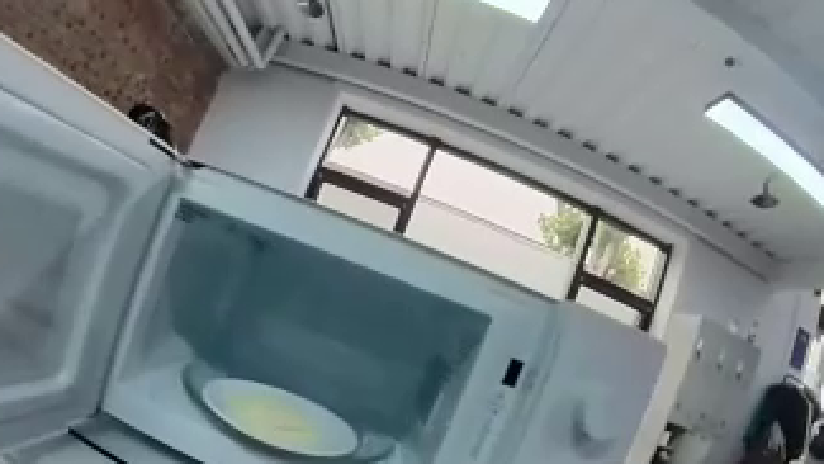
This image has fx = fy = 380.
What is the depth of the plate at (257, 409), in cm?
33.6
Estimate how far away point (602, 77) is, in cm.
194.9
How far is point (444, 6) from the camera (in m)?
1.904
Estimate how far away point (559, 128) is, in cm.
263.0
